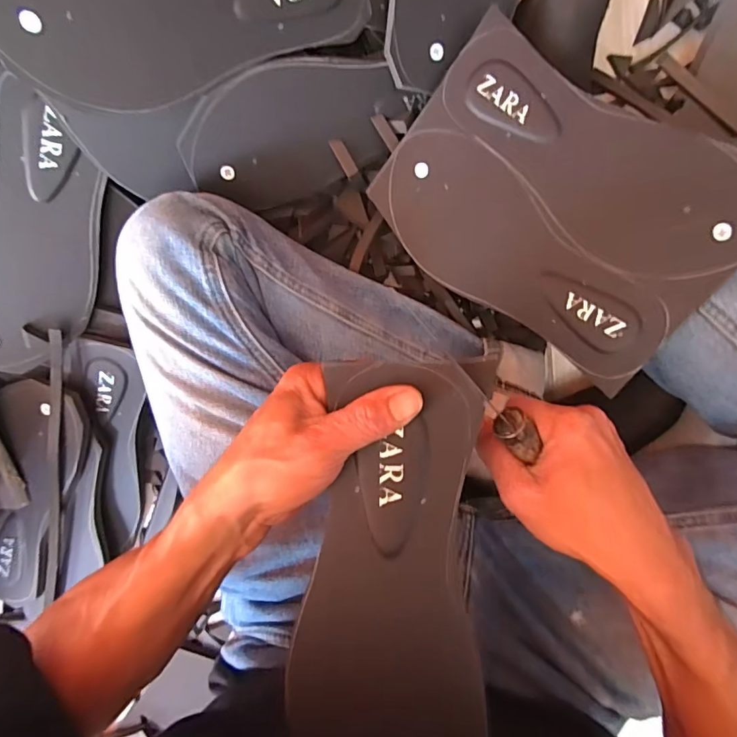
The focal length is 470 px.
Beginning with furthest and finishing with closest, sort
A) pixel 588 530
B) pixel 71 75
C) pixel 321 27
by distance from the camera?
pixel 321 27 → pixel 71 75 → pixel 588 530

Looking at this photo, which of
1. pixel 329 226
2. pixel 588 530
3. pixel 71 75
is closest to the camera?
pixel 588 530

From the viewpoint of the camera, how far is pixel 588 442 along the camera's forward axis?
0.839ft

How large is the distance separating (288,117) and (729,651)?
429 millimetres

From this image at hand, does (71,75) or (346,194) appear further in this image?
(346,194)

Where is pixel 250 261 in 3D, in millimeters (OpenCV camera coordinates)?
(-88, -80, 348)

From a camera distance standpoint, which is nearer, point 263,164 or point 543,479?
point 543,479

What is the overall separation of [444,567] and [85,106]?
0.379m

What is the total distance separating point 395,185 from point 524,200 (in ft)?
0.336

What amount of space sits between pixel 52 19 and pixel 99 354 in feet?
0.835

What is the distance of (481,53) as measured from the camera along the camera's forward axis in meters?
0.343

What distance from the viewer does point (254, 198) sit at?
1.297 ft

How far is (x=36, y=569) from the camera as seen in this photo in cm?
48.5

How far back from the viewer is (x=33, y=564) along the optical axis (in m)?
0.486

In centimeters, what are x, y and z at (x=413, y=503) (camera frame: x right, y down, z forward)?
(2.3, 7.0, 25.2)

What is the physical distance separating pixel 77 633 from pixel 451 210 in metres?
0.374

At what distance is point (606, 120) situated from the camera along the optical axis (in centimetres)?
33.2

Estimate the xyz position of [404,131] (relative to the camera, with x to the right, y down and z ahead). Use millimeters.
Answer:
(29, -195, 379)

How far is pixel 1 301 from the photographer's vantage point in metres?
0.383

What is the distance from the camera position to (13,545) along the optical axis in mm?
485

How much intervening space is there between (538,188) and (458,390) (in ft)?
0.672

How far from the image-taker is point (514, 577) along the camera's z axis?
367 millimetres

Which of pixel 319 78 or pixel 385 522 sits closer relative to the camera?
pixel 385 522
